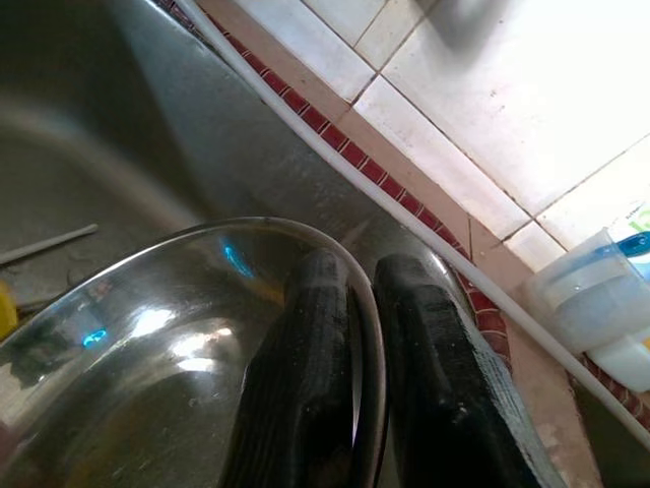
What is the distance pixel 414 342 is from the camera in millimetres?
66

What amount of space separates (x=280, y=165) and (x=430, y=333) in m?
0.260

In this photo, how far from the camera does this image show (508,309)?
29.1 centimetres

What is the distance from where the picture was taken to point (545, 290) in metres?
0.302

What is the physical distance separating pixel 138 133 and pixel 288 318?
310mm

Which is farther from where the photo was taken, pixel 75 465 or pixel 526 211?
pixel 526 211

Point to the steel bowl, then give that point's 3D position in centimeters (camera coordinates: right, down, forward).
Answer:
(153, 347), at (-7.7, 4.9, 18.1)

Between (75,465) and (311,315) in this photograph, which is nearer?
(311,315)

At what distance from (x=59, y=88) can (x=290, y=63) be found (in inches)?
7.08

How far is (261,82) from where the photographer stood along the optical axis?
28.5 centimetres

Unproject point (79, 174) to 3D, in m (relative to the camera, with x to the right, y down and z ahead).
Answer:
(-0.198, -0.052, 0.326)

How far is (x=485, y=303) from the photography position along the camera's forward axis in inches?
11.47

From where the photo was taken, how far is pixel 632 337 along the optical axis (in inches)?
12.76

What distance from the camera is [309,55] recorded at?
0.356 m

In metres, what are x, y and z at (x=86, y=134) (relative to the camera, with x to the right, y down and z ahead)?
(-0.193, -0.084, 0.327)

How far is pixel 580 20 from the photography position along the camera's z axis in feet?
0.983

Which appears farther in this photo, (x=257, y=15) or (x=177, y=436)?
(x=257, y=15)

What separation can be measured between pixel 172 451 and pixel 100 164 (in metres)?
0.264
